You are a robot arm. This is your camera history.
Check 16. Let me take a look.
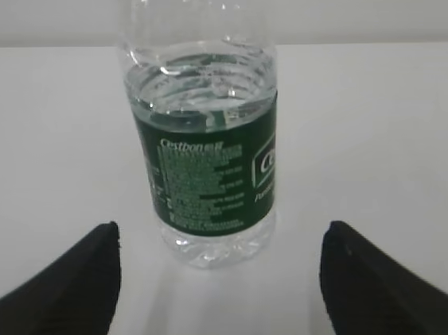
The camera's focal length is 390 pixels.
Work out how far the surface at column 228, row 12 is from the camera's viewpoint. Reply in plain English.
About 38.2cm.

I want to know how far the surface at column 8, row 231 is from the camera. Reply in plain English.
Roughly 21.5cm.

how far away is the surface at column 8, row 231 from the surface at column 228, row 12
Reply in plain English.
That's roughly 28.0cm.

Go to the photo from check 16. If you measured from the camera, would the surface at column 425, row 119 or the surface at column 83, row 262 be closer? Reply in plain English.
Pretty sure it's the surface at column 83, row 262.

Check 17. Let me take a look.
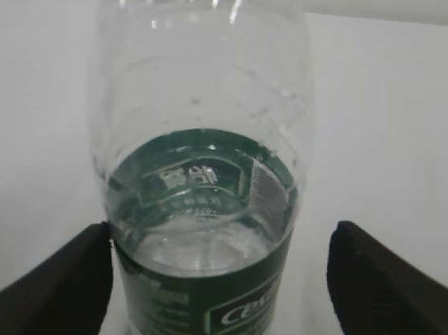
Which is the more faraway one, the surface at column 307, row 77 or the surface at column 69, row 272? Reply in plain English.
The farther one is the surface at column 307, row 77.

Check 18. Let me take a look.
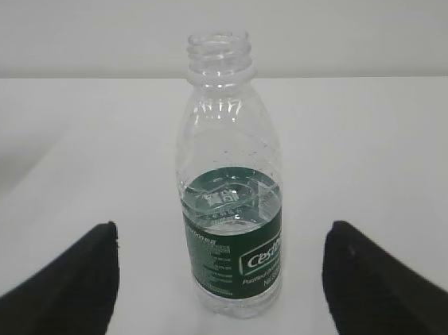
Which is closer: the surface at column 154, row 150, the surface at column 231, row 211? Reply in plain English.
The surface at column 231, row 211, it seems.

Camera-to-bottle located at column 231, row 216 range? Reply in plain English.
The depth is 20.3cm.

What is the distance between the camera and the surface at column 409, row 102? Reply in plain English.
About 44.9cm from the camera.

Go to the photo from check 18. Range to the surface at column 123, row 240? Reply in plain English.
31.3cm from the camera.

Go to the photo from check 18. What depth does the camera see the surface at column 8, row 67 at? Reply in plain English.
59.0cm or so.

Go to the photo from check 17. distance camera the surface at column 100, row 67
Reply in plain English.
Looks like 31.3cm.

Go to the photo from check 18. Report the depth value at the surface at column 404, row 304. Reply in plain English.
That's 7.5cm.

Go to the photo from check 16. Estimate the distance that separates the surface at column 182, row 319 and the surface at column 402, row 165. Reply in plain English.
Straight line: 15.7cm.

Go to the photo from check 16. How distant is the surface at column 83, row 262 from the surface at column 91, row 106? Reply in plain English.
Close to 24.3cm.

